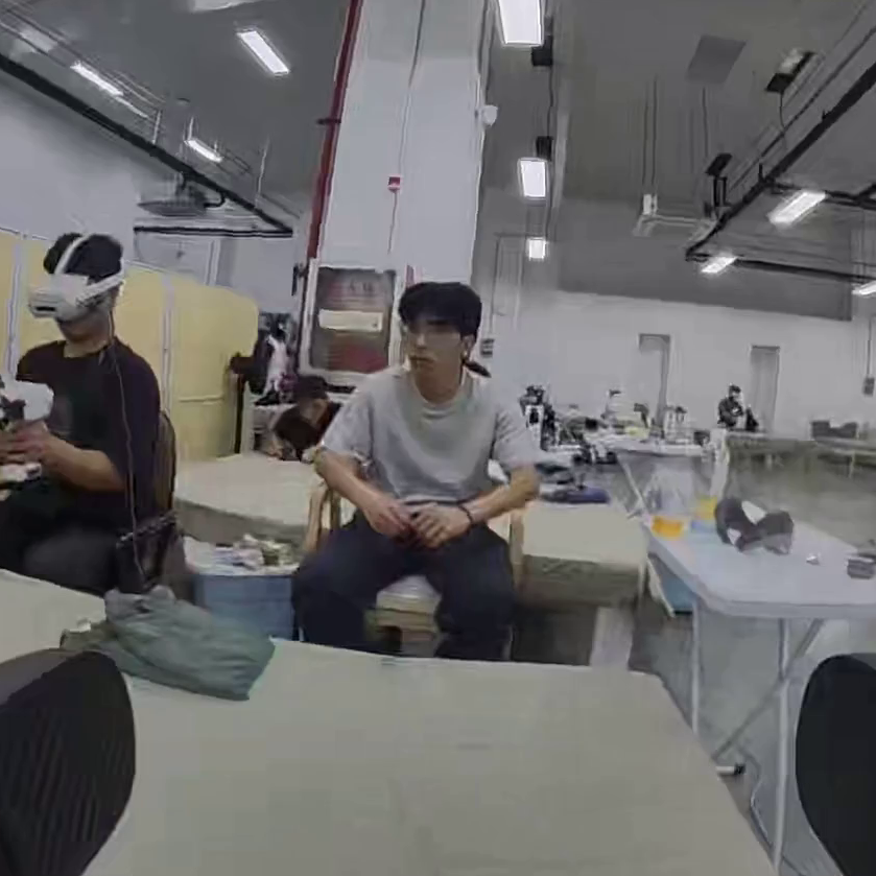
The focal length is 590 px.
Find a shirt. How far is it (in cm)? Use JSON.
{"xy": [421, 449], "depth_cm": 157.0}
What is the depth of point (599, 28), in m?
6.252
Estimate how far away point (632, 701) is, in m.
0.841
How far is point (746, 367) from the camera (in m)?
9.325
